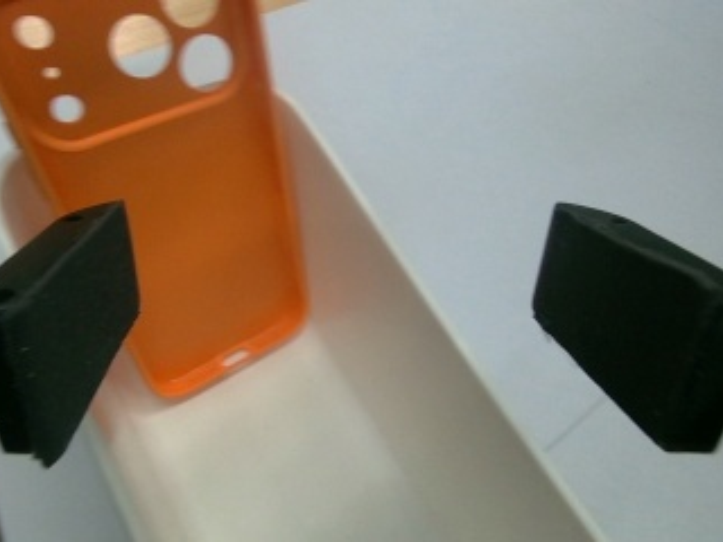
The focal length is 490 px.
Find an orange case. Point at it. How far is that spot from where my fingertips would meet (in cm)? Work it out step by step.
Where the fingertips would meet: pixel (326, 250), depth ≈ 10.8 cm
Orange case: pixel (170, 147), depth ≈ 15.4 cm
Ahead = object depth - fingertip depth = 15.4 - 10.8 = 4.6 cm
Right of the fingertips ≈ -4.7 cm
Down from the fingertips ≈ -3.4 cm
Straight-line distance = √(ahead² + right² + down²) = √(4.6² + (-4.7)² + (-3.4)²) = 7.4 cm
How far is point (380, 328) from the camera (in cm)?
17.0
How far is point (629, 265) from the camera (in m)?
0.075
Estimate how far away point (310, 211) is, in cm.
17.8
